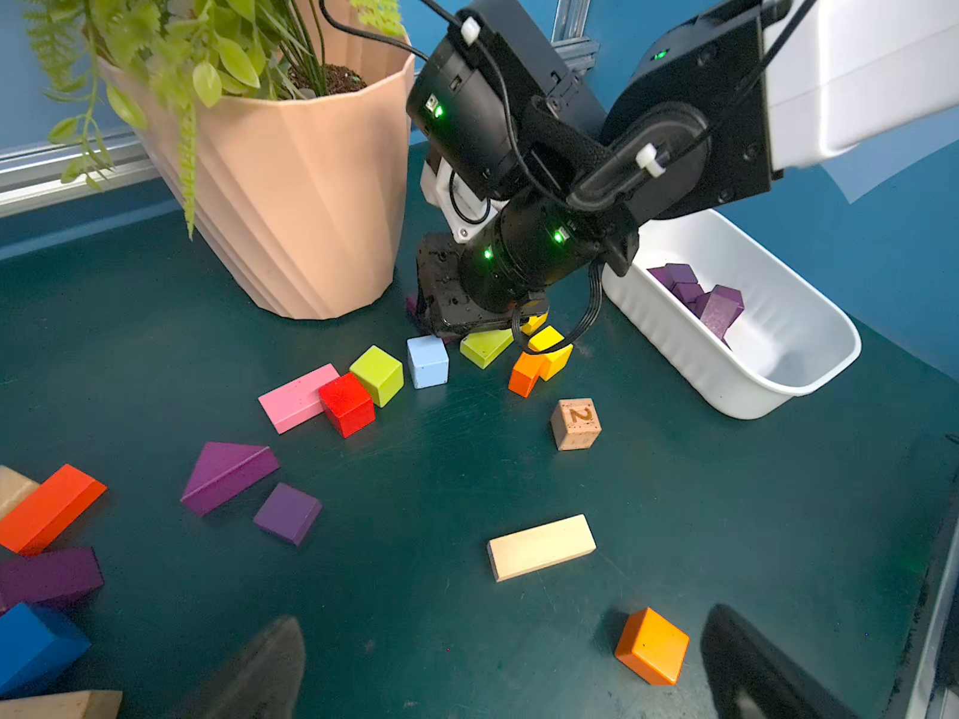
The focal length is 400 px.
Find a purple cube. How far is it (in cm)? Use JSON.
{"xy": [287, 514], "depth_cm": 26.6}
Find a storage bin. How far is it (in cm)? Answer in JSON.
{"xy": [742, 385], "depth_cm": 35.0}
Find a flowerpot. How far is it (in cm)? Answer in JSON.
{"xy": [305, 205], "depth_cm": 27.2}
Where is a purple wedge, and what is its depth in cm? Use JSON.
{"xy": [225, 474], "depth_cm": 26.3}
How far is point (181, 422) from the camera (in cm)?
30.1
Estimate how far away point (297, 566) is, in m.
0.264
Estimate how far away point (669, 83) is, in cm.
16.3
